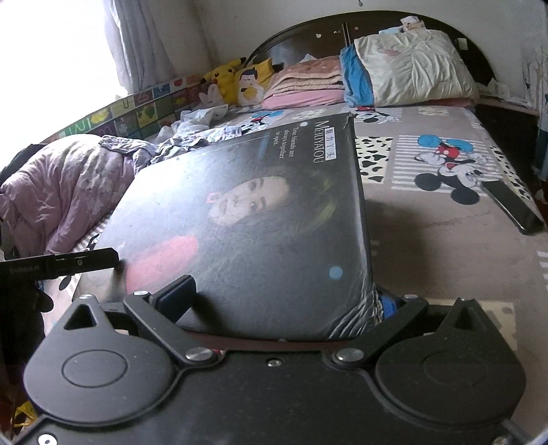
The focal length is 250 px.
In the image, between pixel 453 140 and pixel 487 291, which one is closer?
pixel 487 291

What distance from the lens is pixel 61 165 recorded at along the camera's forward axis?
710mm

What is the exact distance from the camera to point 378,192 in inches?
18.98

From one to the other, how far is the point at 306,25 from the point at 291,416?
1.989 metres

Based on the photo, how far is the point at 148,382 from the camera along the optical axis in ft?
0.141

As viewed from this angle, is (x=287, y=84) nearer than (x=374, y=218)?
No

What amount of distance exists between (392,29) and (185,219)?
1.604 meters

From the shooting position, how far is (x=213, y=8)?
1.561m

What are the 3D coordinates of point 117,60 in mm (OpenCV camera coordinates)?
(-996, -1020, 1144)

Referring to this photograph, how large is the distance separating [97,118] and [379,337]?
1.642 m

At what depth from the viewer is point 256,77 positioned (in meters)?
1.622

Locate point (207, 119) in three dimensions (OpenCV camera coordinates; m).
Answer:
(-0.408, -0.612, 1.425)

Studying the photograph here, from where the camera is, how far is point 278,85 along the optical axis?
1397 mm

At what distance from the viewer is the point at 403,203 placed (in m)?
0.434

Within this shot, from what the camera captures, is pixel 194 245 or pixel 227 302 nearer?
pixel 227 302

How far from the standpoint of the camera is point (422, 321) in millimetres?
73

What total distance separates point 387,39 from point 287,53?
0.779 m

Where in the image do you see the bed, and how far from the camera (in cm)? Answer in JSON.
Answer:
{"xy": [427, 246], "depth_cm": 33.6}

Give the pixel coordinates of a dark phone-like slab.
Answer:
(510,205)
